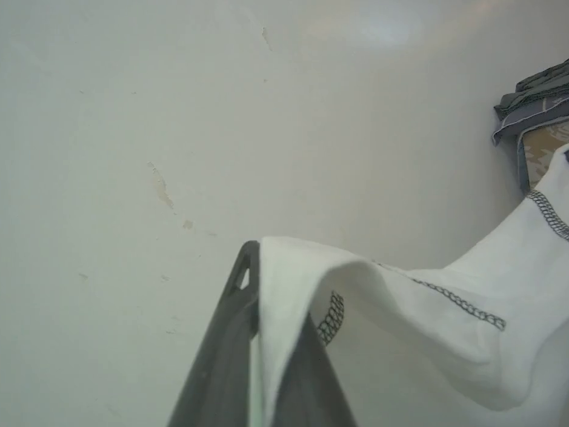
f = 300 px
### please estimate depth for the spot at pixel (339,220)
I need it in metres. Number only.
0.64

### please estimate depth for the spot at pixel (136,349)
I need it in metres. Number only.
0.45

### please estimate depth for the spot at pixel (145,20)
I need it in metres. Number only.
0.53

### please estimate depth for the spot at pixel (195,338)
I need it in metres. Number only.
0.49

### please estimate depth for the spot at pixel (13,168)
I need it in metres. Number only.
0.42

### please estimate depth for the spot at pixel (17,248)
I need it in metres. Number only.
0.41

